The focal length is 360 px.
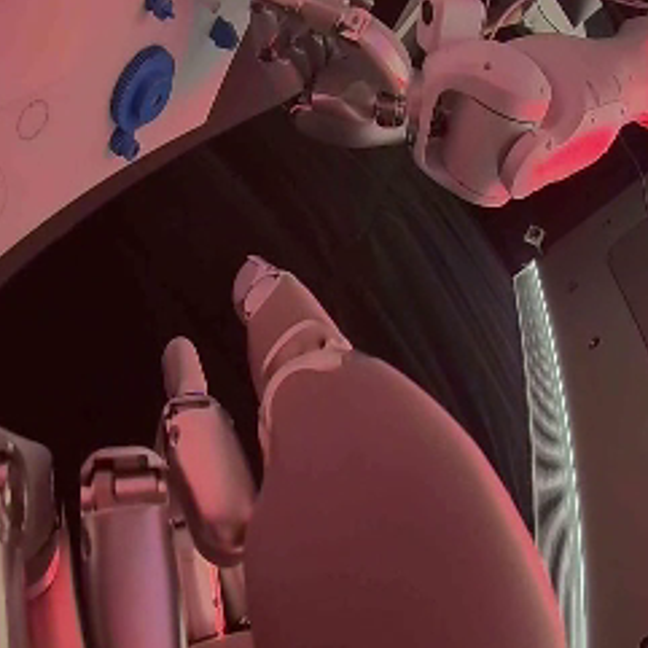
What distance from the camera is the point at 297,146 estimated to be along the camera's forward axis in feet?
3.69

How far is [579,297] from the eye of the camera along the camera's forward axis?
6.340ft

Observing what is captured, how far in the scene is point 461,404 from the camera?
1.24m

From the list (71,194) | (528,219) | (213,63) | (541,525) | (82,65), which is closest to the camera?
(82,65)

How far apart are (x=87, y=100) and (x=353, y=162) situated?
1.26 meters

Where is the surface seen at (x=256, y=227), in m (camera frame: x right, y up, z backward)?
(-0.150, 0.179, -0.820)

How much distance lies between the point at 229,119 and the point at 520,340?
7.032 feet

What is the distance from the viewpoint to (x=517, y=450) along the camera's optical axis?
147.2 cm

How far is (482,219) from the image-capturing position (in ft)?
8.16

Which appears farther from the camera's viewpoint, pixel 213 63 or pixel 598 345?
pixel 598 345

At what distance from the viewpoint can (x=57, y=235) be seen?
0.29 meters

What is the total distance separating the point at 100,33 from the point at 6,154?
87 mm

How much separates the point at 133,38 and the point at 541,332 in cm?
233.2

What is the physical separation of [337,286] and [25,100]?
2.763ft

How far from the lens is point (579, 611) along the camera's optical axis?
38.51 inches

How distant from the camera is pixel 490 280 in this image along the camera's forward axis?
83.79 inches

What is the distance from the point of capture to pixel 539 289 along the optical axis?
228.5 centimetres

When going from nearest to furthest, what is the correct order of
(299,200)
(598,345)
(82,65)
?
1. (82,65)
2. (299,200)
3. (598,345)

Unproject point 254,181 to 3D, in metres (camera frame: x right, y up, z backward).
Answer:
(-0.166, 0.285, -0.876)

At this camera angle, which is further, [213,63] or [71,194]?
[213,63]

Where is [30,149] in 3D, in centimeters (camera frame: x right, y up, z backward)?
(-19.2, 10.6, -19.1)

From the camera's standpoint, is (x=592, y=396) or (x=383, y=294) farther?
(x=592, y=396)

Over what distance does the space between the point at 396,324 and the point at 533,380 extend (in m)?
1.22
